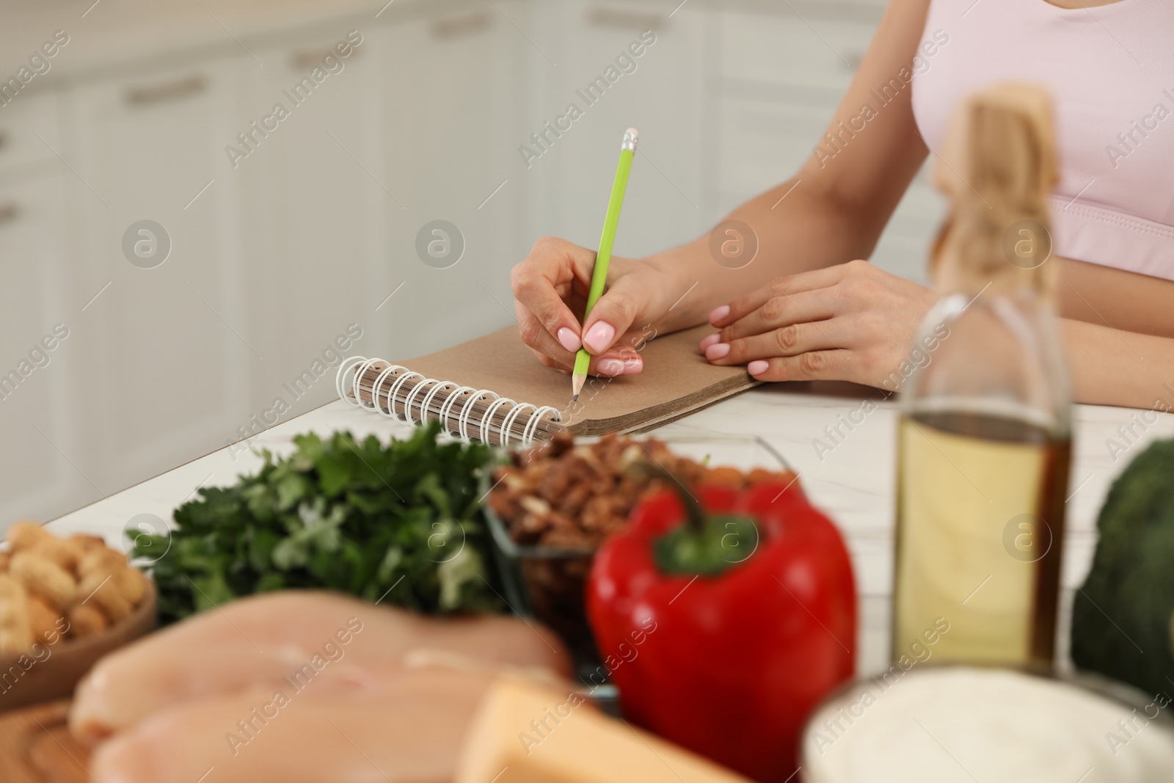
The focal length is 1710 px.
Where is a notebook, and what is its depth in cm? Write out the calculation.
Pixel: (537, 392)
Edges: (340, 392), (759, 381)
Size in pixels = √((759 − 340)² + (392 − 381)²) = 419 px
True size ≈ 25.1 cm
Depth = focal length × true size ÷ size in pixels = 1710 × 25.1 ÷ 419 = 102.4 cm
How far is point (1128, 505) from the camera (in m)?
0.648
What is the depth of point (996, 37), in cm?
125.6
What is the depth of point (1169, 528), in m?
0.621
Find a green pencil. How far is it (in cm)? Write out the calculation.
Pixel: (606, 250)
Edges: (575, 398), (632, 128)
Size in pixels = √((632 − 575)² + (398 − 128)²) = 276 px
True size ≈ 16.9 cm
Depth = focal length × true size ÷ size in pixels = 1710 × 16.9 ÷ 276 = 104.7 cm
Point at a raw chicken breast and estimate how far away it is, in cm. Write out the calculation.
Pixel: (287, 654)
Edges: (80, 686), (555, 636)
Size in pixels = √((555 − 80)² + (686 − 636)²) = 478 px
True size ≈ 18.1 cm
Depth = focal length × true size ÷ size in pixels = 1710 × 18.1 ÷ 478 = 64.8 cm
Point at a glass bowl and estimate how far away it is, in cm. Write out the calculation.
Pixel: (569, 569)
Edges: (520, 616), (757, 436)
Size in pixels = √((757 − 520)² + (616 − 436)²) = 298 px
True size ≈ 11.9 cm
Depth = focal length × true size ÷ size in pixels = 1710 × 11.9 ÷ 298 = 68.3 cm
